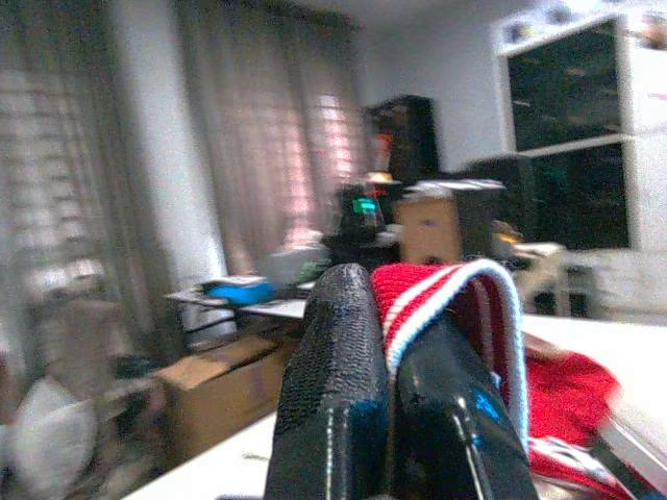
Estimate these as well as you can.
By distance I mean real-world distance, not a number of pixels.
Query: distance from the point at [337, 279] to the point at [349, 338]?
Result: 1.7 centimeters
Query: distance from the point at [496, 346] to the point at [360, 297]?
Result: 2.8 centimeters
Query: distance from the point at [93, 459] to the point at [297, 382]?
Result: 121.8 centimeters
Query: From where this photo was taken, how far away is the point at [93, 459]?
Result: 101.8 centimeters
